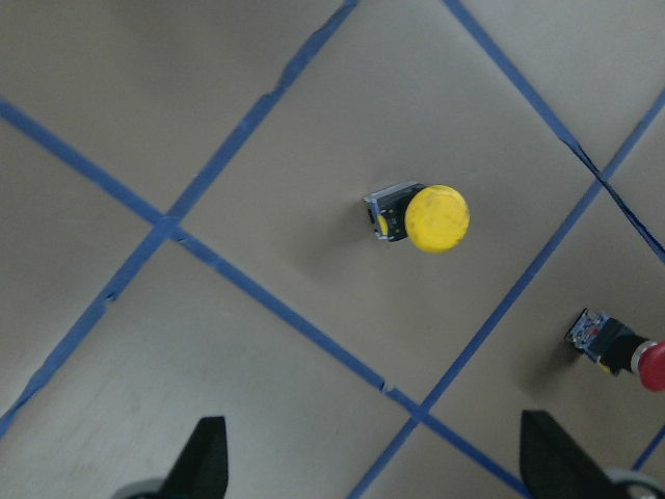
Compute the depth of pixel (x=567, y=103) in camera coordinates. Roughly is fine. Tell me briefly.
Somewhere near 37cm.
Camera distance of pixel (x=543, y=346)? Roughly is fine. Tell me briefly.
40cm.
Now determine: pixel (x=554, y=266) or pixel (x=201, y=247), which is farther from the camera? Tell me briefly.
Pixel (x=554, y=266) is farther.
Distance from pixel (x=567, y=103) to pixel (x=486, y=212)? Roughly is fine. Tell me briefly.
It's about 11cm.
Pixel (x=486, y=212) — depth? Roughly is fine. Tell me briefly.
Around 37cm.
